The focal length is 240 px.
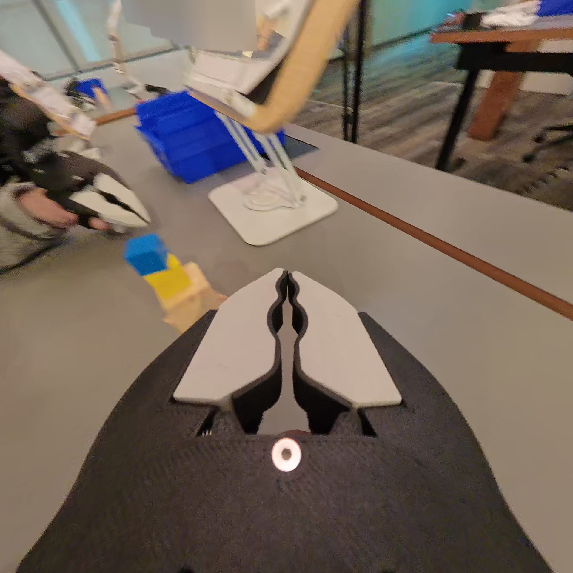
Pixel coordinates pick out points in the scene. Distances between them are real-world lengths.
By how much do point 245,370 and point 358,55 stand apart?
82.82 inches

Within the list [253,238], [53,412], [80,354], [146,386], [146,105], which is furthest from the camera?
[146,105]

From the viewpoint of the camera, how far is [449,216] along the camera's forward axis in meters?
0.344

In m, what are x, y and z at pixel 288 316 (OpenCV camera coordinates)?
(0.002, 0.034, 0.273)

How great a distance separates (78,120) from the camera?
42.43 inches

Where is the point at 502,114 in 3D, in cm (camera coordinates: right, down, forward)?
(173.1, -137.7, 192.5)

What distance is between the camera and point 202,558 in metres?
0.038

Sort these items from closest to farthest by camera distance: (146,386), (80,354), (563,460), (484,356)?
(146,386), (563,460), (484,356), (80,354)

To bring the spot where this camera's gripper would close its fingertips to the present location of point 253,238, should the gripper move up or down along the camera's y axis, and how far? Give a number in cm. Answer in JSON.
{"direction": "up", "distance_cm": 6.7}

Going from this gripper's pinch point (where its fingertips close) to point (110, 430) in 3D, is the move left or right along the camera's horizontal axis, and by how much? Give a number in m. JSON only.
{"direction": "left", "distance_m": 0.042}

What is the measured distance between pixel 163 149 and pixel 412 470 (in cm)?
57.9

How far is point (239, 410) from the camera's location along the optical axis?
0.068 meters

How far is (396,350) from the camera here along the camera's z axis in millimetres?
80

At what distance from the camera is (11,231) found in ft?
1.205

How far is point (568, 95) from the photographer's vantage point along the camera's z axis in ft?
8.030

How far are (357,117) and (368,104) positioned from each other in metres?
1.960

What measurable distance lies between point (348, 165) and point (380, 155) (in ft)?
0.234

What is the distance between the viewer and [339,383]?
6.9cm

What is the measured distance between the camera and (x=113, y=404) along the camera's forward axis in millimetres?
234

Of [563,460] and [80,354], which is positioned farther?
[80,354]

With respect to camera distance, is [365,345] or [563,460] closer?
[365,345]

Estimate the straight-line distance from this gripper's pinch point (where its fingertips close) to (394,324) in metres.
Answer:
0.158

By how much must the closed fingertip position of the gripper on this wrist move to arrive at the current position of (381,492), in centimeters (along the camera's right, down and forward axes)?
(1.8, 4.6, -10.0)

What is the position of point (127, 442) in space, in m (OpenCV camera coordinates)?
(-0.037, 0.036, 0.056)

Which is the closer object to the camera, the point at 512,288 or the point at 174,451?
the point at 174,451

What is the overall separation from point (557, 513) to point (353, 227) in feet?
1.042

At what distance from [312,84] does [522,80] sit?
2.737m
